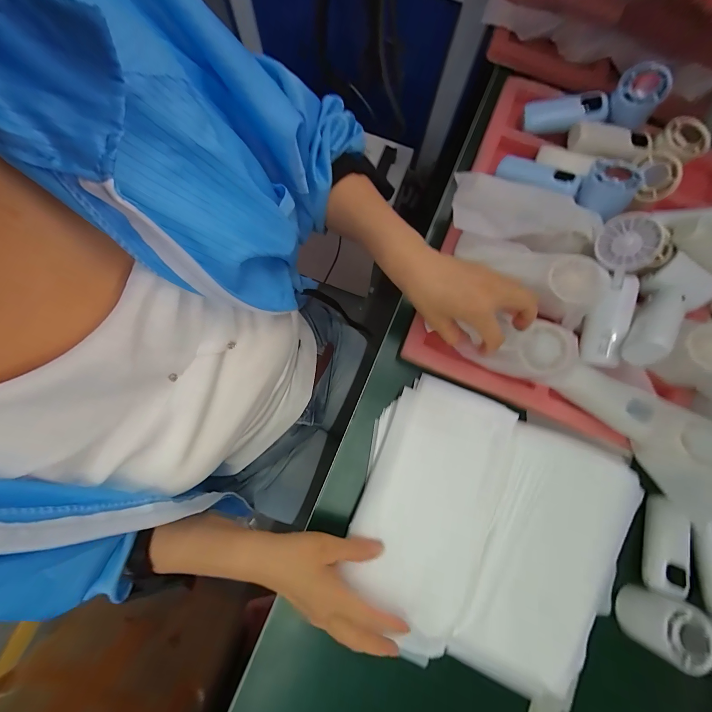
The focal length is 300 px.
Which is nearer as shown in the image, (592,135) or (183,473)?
(183,473)

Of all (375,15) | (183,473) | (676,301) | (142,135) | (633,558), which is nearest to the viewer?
(142,135)

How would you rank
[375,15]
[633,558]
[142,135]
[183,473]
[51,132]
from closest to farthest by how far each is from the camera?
1. [51,132]
2. [142,135]
3. [183,473]
4. [633,558]
5. [375,15]

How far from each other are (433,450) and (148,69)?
1.251 feet

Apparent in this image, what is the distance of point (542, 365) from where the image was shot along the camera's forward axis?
32.3 centimetres

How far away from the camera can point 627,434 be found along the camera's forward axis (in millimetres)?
329

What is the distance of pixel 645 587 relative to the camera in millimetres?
341

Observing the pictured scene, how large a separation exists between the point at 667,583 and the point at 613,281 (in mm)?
332

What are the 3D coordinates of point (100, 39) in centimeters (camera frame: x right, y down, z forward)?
(-9.7, -12.0, 11.6)

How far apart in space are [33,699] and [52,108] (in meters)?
0.893

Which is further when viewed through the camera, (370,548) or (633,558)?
(633,558)

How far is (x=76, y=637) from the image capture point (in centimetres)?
66.1

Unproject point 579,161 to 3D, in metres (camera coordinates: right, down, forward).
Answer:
(0.293, -0.254, 0.398)

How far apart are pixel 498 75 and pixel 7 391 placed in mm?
691

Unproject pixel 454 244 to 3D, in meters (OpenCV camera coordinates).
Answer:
(0.119, -0.135, 0.369)

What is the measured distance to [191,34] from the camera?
17.2cm

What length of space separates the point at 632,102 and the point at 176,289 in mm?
569

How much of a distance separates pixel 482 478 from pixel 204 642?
0.870 metres

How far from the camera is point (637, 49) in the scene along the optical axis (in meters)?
0.428

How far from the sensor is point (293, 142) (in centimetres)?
22.5

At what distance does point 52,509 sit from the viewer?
0.188 meters

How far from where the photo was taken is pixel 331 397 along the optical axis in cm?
51.9

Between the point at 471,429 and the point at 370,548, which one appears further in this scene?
the point at 471,429
